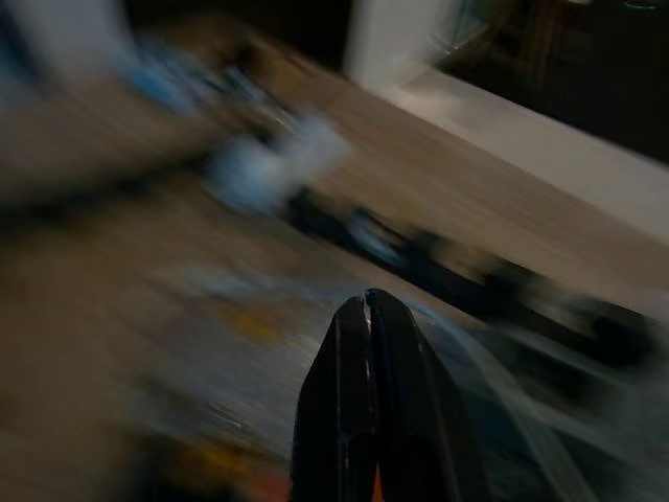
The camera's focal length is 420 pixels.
Question: What depth does the camera see the spot at (405, 355) at (centimeters)?
Answer: 7.8

Question: At what distance from the camera does the spot at (339, 333) appear (centimeters)?
Answer: 8.5

Question: Report the depth value at the spot at (352, 328). Give it in centimeters.
Answer: 8.6

